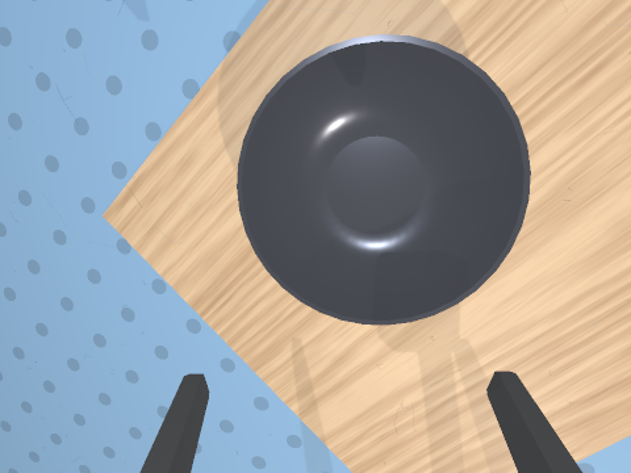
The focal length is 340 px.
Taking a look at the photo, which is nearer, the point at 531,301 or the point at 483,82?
the point at 483,82

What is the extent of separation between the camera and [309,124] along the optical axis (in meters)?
0.213

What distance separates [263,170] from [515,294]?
18.4 cm

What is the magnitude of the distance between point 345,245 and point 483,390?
0.146 m

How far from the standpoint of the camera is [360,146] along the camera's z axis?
222 mm

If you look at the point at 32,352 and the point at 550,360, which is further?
the point at 32,352

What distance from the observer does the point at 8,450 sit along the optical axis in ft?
1.191

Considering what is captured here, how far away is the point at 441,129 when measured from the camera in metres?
0.203

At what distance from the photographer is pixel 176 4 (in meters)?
0.229

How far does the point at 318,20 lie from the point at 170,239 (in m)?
0.187

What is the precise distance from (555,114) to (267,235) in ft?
0.606

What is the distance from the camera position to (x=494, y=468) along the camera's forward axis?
25.9 centimetres

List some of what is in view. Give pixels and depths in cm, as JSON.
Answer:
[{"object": "bowl", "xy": [383, 179], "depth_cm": 22.4}]

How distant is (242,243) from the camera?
0.846 feet

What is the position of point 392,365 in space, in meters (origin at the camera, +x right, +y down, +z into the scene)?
(0.057, 0.096, 0.257)

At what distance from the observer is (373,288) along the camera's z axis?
0.724 feet

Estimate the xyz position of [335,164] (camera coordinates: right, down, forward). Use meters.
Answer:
(0.013, -0.048, 0.228)

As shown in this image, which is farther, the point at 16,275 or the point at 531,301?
the point at 16,275
